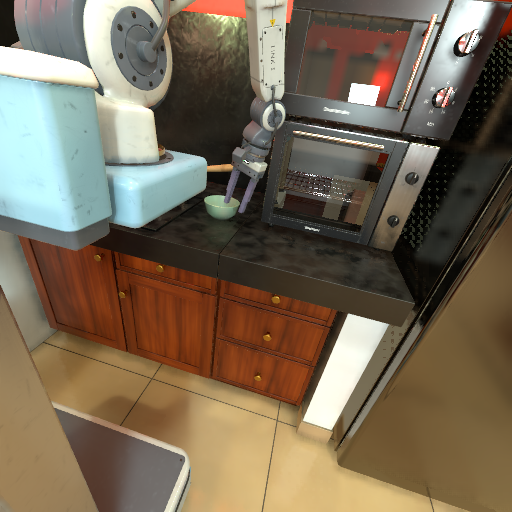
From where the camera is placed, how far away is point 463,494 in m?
0.83

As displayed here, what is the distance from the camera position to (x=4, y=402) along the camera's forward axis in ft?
0.84

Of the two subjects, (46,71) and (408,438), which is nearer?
(46,71)

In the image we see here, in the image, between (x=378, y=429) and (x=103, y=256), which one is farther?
(x=103, y=256)

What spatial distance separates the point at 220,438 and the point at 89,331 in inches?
29.28

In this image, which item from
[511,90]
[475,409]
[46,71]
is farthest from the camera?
[475,409]

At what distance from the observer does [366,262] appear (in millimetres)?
759

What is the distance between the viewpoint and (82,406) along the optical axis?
1.03 m

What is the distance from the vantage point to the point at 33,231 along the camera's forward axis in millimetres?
207

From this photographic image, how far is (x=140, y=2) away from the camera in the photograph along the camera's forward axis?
22.7 cm

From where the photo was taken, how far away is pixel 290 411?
44.67 inches

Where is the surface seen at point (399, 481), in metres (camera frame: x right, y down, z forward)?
(0.491, 0.772, 0.884)

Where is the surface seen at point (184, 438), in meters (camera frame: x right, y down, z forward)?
(-0.273, 0.698, 0.988)

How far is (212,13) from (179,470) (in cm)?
152.7

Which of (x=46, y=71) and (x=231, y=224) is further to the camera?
(x=231, y=224)

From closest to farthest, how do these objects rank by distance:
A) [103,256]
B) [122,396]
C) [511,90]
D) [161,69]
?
1. [161,69]
2. [511,90]
3. [103,256]
4. [122,396]

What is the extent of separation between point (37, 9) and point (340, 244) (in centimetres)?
79.5

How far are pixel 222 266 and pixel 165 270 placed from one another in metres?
0.31

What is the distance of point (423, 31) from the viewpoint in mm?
540

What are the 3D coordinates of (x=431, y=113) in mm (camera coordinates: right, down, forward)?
(410, -333, 603)

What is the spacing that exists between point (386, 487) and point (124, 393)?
1.08 metres

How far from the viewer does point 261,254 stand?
27.97 inches

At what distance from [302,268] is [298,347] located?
383 millimetres
